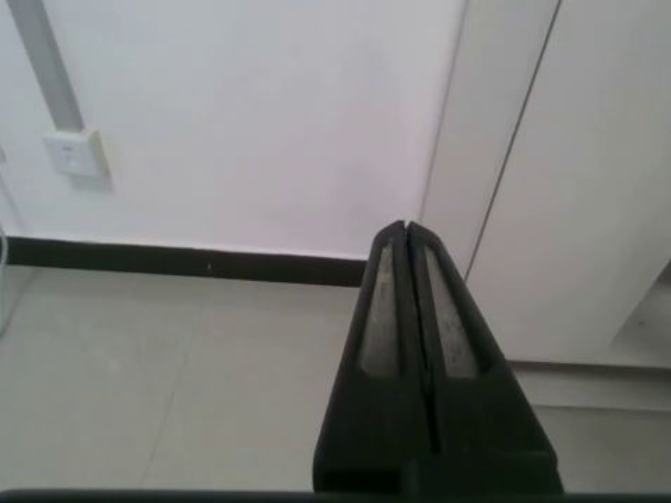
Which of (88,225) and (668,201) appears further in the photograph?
(88,225)

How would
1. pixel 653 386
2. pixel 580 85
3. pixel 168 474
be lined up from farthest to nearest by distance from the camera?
1. pixel 653 386
2. pixel 168 474
3. pixel 580 85

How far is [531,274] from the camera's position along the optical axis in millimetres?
589

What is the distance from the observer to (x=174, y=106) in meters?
0.75

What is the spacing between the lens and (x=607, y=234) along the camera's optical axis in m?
0.54

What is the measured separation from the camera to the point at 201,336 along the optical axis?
34.13 inches

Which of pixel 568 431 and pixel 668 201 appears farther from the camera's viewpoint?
pixel 568 431

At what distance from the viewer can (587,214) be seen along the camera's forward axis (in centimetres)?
52.4

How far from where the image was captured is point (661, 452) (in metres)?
0.78

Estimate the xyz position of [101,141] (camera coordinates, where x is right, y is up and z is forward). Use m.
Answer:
(-0.395, 0.185, 0.789)

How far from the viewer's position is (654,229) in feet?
1.77

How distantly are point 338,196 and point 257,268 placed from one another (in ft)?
0.78

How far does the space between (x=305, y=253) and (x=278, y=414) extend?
32.0 centimetres

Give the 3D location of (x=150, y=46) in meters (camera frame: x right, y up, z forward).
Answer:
(-0.278, 0.308, 0.697)

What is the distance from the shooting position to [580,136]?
0.46 meters

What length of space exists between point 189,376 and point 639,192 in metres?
0.75

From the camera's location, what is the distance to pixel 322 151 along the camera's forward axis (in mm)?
795

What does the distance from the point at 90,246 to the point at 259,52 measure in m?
0.52

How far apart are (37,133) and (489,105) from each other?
732mm

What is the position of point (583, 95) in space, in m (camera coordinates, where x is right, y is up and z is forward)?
(0.246, 0.155, 0.430)

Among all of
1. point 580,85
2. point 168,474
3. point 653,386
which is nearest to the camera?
point 580,85

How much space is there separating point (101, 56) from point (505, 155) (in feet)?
2.02
